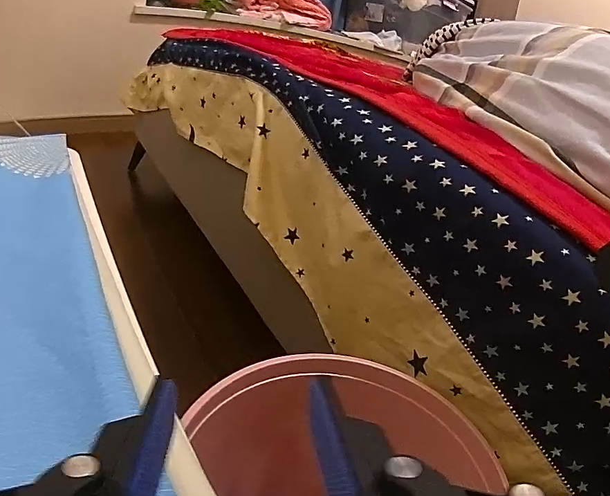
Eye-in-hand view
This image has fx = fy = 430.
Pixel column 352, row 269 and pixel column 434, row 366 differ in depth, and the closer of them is pixel column 434, row 366.
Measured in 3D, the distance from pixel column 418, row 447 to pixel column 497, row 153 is 27 cm.
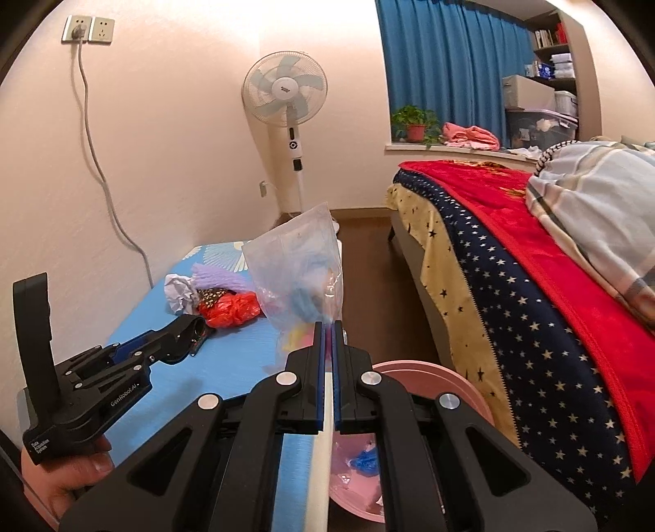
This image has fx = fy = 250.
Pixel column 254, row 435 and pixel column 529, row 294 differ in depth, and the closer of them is pixel column 254, row 435.
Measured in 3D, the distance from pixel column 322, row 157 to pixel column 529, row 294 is 149 cm.
